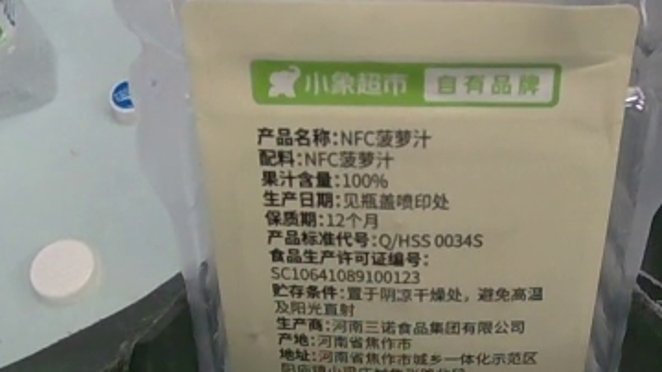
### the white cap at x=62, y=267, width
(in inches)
~1.6in.

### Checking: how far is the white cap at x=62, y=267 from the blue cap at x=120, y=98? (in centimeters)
~12.5cm.

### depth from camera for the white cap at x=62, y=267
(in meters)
~0.450m.

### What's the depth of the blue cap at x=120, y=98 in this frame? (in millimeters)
~502mm.

